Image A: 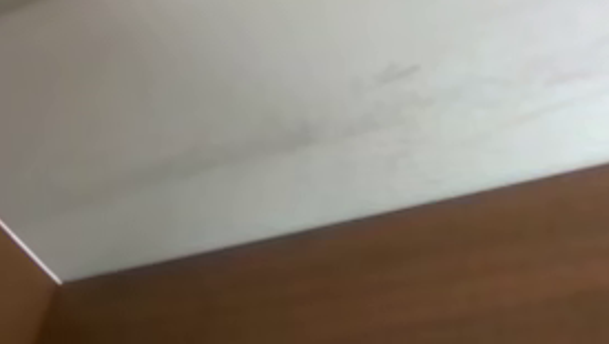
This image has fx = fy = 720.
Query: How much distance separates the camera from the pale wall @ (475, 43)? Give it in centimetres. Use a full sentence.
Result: The camera is separated from the pale wall @ (475, 43) by 65.7 cm.
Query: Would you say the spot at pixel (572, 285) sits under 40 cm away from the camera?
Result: no
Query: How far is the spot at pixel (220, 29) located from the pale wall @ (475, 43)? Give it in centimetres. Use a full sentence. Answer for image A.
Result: The distance separating the spot at pixel (220, 29) and the pale wall @ (475, 43) is roughly 23.4 cm.
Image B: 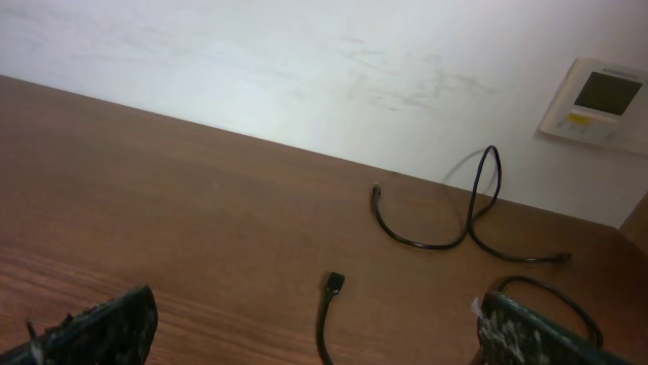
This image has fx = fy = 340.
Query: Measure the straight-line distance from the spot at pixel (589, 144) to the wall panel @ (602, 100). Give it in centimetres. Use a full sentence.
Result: The straight-line distance between the spot at pixel (589, 144) and the wall panel @ (602, 100) is 8.1 cm.
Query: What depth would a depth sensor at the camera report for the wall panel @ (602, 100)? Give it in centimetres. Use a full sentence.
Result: The range from the camera to the wall panel @ (602, 100) is 53.2 cm.
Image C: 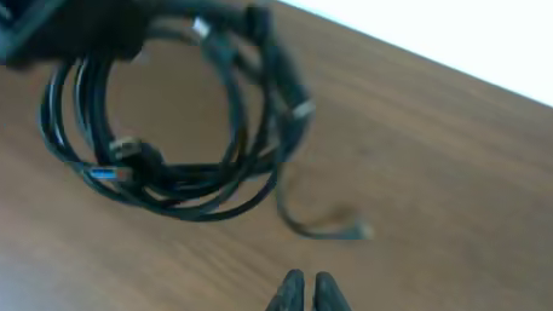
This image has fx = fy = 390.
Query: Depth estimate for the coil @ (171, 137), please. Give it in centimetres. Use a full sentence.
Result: Measured from the camera, the coil @ (171, 137) is 52.6 cm away.
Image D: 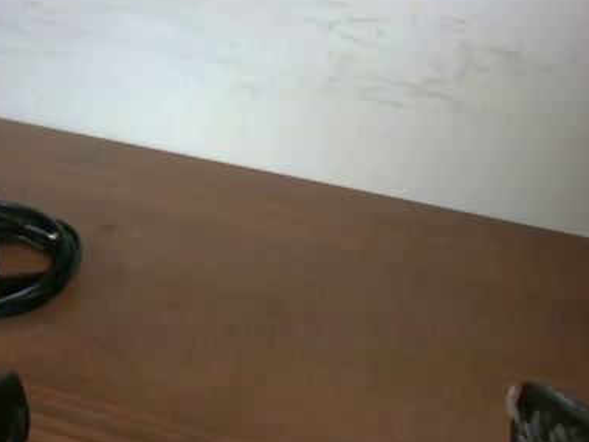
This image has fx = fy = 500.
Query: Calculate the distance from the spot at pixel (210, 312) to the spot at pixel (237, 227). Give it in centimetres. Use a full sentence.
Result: A string stretched from the spot at pixel (210, 312) to the spot at pixel (237, 227) would measure 13.5 cm.
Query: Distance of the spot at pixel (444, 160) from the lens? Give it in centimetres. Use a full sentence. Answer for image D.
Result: The spot at pixel (444, 160) has a depth from the camera of 61.4 cm.
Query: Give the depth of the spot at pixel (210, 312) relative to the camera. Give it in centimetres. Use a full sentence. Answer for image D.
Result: The z-distance from the camera to the spot at pixel (210, 312) is 38.2 cm.
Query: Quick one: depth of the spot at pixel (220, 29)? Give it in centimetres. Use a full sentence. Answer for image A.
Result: Looking through the camera, the spot at pixel (220, 29) is about 66.9 cm away.
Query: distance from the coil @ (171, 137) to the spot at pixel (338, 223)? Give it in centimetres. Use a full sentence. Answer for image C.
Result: A string stretched from the coil @ (171, 137) to the spot at pixel (338, 223) would measure 24.3 cm.
